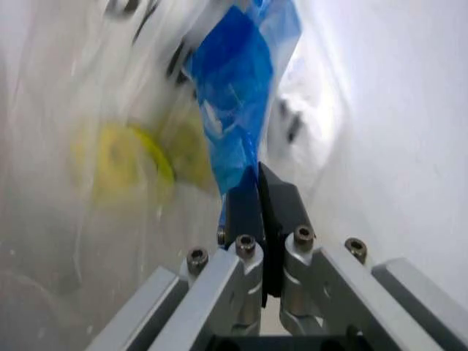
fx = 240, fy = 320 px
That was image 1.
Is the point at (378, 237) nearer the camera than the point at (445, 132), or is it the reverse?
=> point at (445, 132)
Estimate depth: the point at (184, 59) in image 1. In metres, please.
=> 0.271
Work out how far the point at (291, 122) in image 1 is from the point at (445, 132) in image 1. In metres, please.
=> 0.152
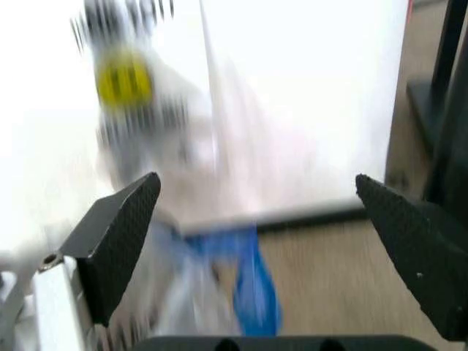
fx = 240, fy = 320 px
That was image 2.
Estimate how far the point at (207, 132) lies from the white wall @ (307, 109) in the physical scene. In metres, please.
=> 0.214
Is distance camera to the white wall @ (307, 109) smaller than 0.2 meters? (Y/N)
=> N
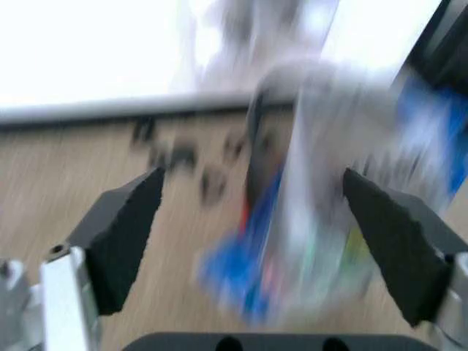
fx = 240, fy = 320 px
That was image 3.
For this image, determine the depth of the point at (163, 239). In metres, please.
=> 0.485
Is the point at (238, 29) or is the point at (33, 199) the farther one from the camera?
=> point at (33, 199)
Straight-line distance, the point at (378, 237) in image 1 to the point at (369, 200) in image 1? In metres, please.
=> 0.038
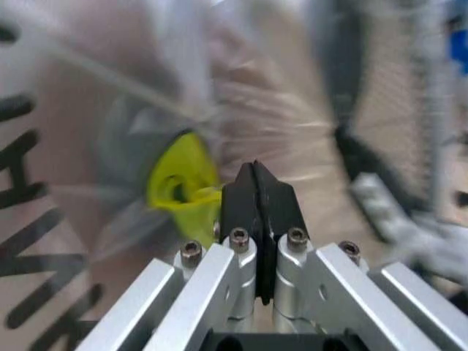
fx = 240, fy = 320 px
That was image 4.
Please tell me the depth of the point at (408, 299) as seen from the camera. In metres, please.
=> 0.065
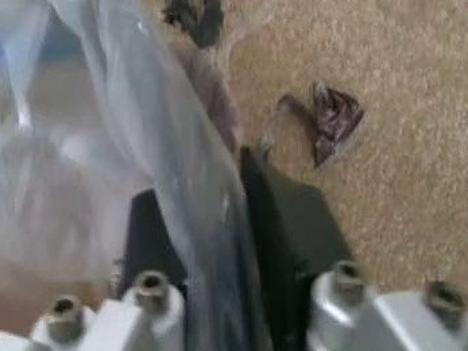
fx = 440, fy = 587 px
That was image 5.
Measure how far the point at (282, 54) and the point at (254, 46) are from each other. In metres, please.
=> 0.026
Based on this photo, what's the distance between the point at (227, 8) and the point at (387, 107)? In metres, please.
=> 0.150
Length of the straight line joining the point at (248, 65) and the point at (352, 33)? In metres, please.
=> 0.084
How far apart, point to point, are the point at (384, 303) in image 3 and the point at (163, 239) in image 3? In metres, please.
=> 0.465
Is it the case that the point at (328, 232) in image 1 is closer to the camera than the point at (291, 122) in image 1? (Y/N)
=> N
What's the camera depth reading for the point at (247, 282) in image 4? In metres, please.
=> 0.088
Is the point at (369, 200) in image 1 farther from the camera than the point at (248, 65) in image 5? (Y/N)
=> N
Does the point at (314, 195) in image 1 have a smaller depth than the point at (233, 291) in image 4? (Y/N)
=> N
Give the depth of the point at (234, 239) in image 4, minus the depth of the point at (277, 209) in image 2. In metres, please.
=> -0.508
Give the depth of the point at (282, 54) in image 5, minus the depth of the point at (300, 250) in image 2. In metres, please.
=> -0.217
